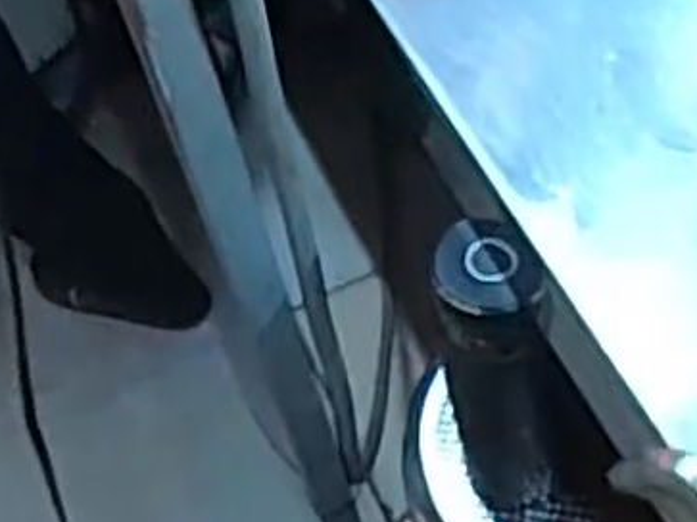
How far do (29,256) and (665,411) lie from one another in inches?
46.37

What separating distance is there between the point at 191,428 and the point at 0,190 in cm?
35.3

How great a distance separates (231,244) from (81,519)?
2.756 ft

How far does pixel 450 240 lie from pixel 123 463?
2.943 feet

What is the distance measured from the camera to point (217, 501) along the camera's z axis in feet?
4.796

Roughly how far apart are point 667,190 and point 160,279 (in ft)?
3.686

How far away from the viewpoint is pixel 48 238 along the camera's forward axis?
162.7cm

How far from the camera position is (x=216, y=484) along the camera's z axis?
58.05 inches

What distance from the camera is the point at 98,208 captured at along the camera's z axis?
163.5 centimetres

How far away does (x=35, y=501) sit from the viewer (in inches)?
61.08

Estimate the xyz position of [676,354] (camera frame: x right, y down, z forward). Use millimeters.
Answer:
(156, 44, 601)

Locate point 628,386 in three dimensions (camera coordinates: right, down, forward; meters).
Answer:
(0.130, 0.059, 0.592)

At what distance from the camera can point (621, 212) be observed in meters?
0.653

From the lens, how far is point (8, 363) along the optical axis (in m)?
1.642

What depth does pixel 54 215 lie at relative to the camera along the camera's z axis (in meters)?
1.617

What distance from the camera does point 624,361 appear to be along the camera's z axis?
60.2 centimetres

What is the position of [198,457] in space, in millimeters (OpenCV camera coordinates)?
(-167, 222, 1497)
